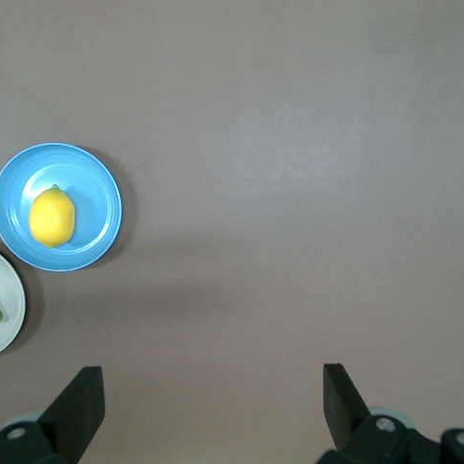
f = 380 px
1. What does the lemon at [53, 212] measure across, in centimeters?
6.9 centimeters or so.
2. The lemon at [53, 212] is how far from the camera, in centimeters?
The camera is 53.7 centimeters from the lemon at [53, 212].
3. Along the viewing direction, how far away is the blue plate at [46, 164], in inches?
Roughly 22.9 inches from the viewpoint.
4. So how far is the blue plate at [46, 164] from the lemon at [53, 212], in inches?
Roughly 3.7 inches in a straight line.
